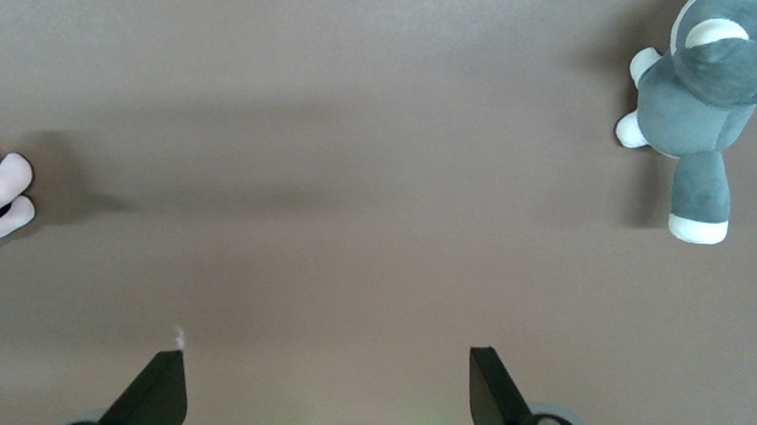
1. sideways offset the toy at <697, 90> vs gripper
In inches, please.
12.8 inches to the right
2. How far forward until the jaws are level with the toy at <697, 90> in inches?
11.4 inches
